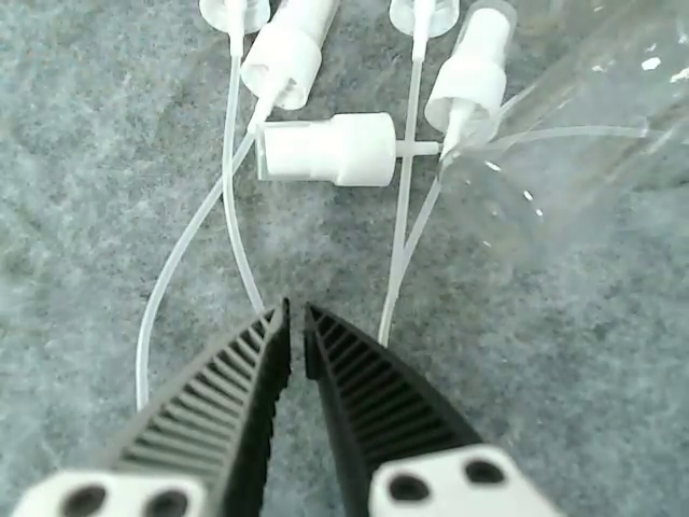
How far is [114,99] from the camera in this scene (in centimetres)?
15.8

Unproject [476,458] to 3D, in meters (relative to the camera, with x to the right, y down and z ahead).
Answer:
(0.021, 0.031, 0.076)

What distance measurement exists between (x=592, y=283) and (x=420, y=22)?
96 millimetres

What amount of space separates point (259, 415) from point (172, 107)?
0.353ft

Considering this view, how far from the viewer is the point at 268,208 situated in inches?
5.86

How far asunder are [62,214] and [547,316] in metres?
0.148

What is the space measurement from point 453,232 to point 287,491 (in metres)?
0.087

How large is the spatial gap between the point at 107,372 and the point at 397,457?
0.315 ft

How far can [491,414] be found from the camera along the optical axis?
13.5cm

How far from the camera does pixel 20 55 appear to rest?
0.162 meters

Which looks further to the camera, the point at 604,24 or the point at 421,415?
the point at 604,24

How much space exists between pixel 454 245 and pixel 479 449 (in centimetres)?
7.7

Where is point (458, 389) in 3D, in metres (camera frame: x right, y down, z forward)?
(0.032, 0.036, 0.136)

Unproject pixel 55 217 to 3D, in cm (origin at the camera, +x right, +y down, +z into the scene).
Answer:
(-8.8, -1.3, 14.9)

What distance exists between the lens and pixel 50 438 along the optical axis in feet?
0.445

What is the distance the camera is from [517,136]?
0.153m

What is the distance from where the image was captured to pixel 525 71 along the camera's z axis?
0.519 ft

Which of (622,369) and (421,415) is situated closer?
(421,415)

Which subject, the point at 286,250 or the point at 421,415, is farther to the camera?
the point at 286,250

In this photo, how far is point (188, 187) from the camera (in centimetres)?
15.1

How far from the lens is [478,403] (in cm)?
13.6
